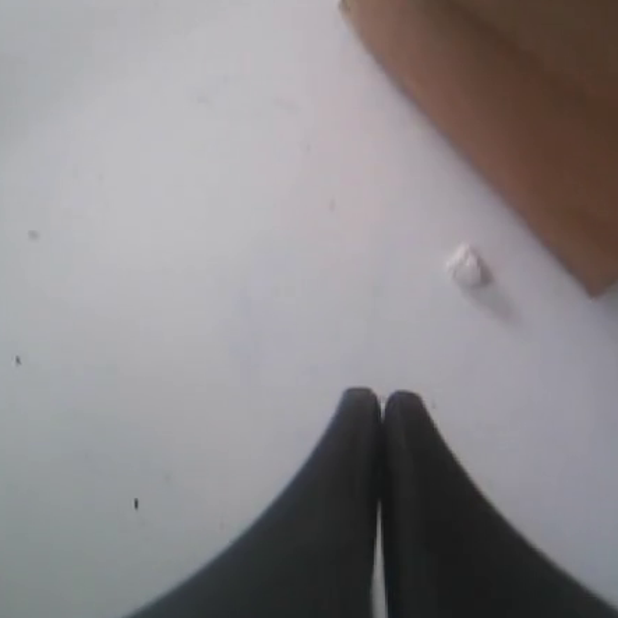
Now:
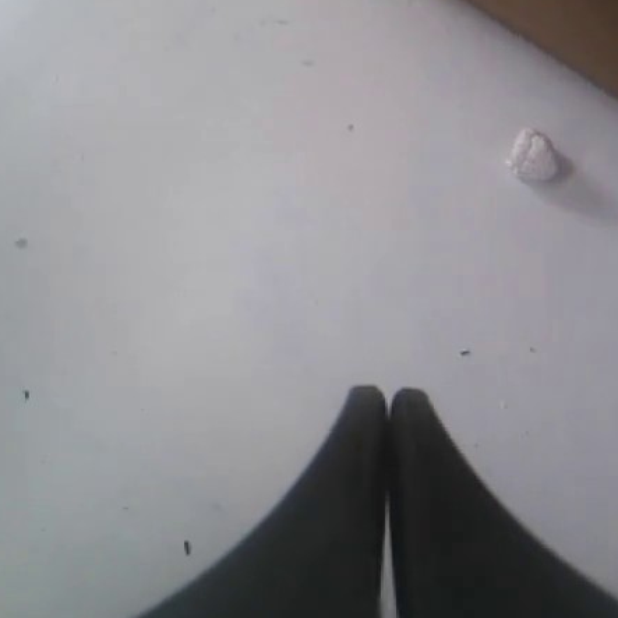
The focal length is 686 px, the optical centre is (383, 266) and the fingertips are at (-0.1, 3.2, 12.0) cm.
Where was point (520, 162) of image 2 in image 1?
[456, 270]
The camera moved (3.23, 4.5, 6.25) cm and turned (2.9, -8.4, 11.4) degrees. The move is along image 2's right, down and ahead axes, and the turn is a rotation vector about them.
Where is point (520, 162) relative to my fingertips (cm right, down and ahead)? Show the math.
Same point in image 1: (456, 270)
Lens distortion: small
Without the rotation = (456, 270) rotated by (-2.9, 8.4, -11.4) degrees = (562, 280)
Disparity in y = 280 − 162 = 118 px
Pixels from centre = 280 − 266 = 14 px
Depth = (focal length × move down − pixels from centre × move ahead) / disparity = (686 × 4.5 − 14 × 6.25) / 118 = (3087 − 87.5) / 118 = 2999.5 / 118 = 25.4 cm
Right of the camera = (x − centre x) × depth / focal length = (520 − 383) × 25.4 / 686 = 5.1 cm
Down from the camera = (y − centre y) × depth / focal length = (162 − 266) × 25.4 / 686 = -3.9 cm
Offset = (right, down, depth) − fingertips = (5.1, -3.9, 25.4) − (-0.1, 3.2, 12.0) = (5.2, -7.1, 13.4) cm
Between the fingers? no
